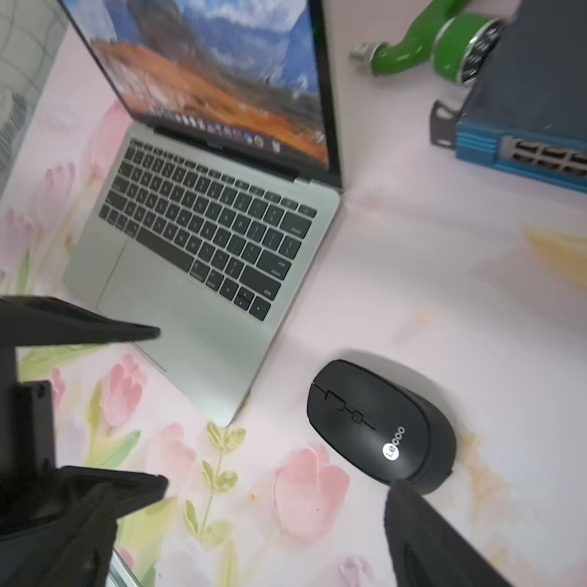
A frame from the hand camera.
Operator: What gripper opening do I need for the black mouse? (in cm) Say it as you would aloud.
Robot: six centimetres
